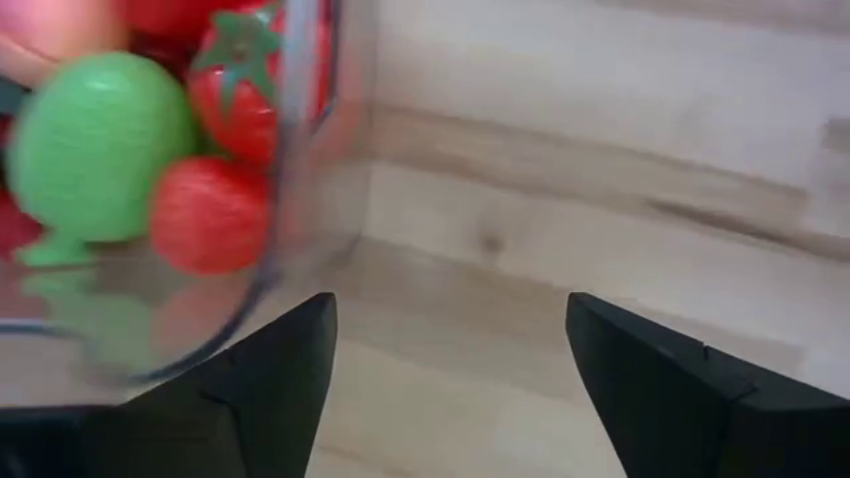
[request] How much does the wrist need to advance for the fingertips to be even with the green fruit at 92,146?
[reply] roughly 5.1 centimetres
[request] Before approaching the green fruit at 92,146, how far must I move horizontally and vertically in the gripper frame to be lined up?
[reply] 12.3 centimetres to the left, 3.4 centimetres up
